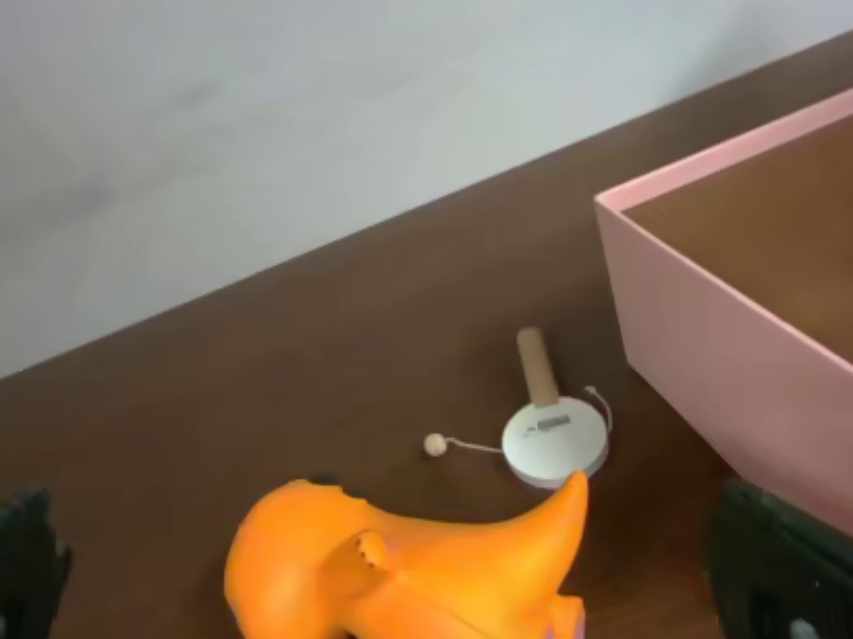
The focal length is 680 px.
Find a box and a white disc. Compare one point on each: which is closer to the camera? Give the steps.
Box: pixel (829, 256), depth ≈ 35.6 cm
White disc: pixel (557, 434), depth ≈ 32.3 cm
Depths: 32.3 < 35.6
Closer to the camera: white disc
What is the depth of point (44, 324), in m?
0.619
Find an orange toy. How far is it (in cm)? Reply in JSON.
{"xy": [343, 569], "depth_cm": 23.6}
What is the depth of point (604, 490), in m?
0.298
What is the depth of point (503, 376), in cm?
38.8
